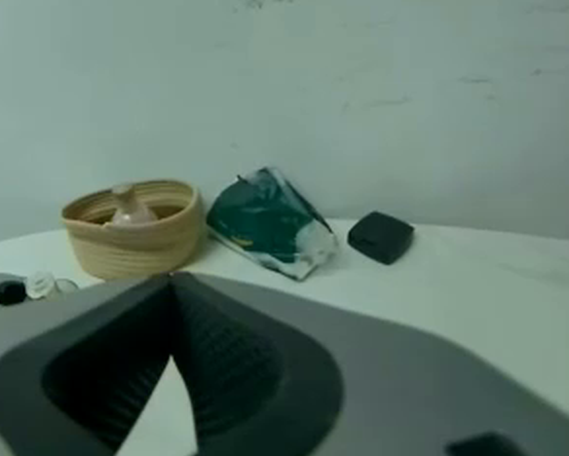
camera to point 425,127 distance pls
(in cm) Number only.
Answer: 40.1
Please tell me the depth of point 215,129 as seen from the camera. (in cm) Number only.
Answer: 39.7
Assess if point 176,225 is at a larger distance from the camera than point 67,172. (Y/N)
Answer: N
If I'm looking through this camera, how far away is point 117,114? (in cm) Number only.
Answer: 37.8
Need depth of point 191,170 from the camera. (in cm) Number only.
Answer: 43.7
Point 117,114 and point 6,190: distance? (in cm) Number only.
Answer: 40.5
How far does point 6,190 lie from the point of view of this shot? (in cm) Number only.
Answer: 48.0
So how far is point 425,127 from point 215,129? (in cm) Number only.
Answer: 29.1
